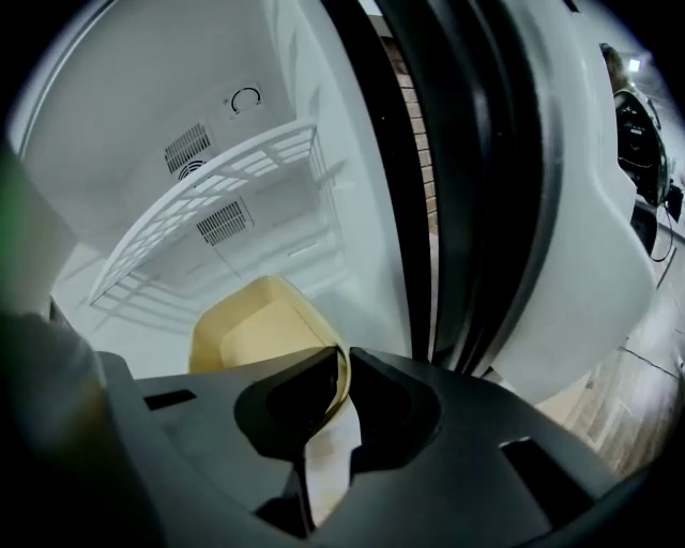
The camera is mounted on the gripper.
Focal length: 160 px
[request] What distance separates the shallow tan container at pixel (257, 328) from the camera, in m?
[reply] 0.168
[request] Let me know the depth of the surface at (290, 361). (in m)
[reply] 0.076
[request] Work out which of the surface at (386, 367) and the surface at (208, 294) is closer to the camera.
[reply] surface at (386, 367)
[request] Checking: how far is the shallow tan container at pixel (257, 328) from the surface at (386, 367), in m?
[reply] 0.154
